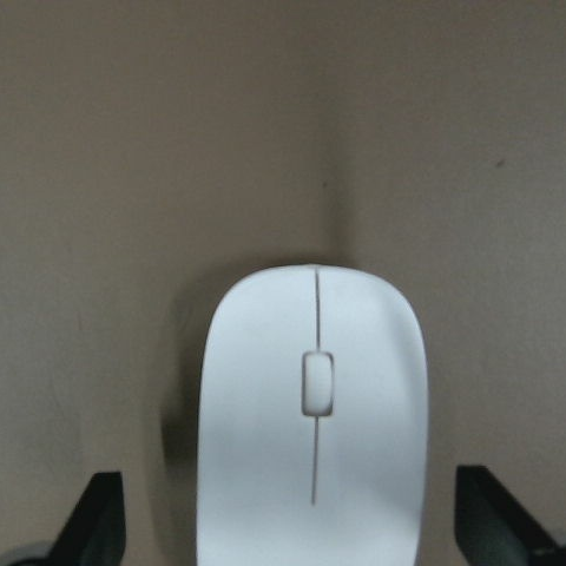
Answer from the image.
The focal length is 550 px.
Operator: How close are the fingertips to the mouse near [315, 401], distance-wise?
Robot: approx. 4 centimeters
